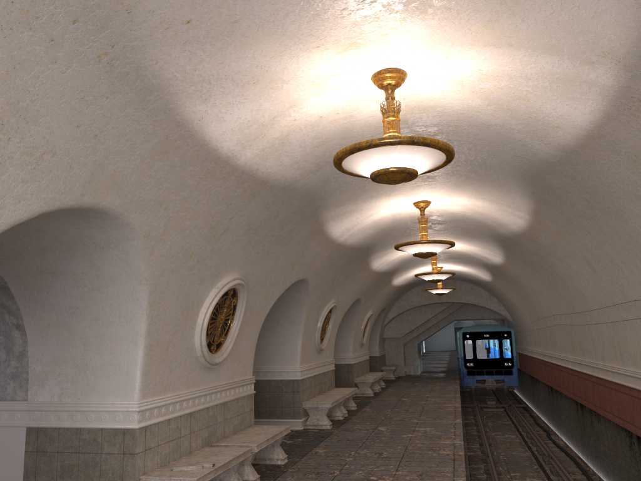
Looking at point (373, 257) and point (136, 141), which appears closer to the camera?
point (136, 141)

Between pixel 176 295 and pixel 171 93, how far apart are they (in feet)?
8.75

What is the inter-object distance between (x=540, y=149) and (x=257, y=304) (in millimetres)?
4606

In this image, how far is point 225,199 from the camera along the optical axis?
5798 millimetres

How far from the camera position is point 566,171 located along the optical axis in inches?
235

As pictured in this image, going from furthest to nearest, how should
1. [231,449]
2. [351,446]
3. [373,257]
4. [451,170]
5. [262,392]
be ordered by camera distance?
[373,257] > [262,392] > [351,446] > [451,170] > [231,449]

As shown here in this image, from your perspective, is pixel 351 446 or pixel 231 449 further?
pixel 351 446

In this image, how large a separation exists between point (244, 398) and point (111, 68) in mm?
5929

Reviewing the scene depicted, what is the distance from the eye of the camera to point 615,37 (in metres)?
3.48

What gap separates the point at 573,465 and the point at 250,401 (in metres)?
7.62

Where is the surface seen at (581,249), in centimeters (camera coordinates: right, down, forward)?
(376, 13, 799)

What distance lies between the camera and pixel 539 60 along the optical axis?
13.5ft

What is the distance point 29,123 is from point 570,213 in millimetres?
6251

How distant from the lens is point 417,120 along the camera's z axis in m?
5.78

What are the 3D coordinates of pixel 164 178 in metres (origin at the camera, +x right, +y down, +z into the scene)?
(-1.33, -0.53, 4.72)

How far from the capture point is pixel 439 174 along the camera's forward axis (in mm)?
7721

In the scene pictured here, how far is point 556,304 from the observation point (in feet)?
39.9

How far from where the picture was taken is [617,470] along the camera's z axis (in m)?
9.57

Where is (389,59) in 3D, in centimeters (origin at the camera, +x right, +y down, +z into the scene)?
(55, -146, 448)

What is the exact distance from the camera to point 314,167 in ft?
21.3

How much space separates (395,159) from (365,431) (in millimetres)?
7607

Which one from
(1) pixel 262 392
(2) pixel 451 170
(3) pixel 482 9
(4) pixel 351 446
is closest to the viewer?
(3) pixel 482 9

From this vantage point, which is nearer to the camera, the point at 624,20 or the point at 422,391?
the point at 624,20
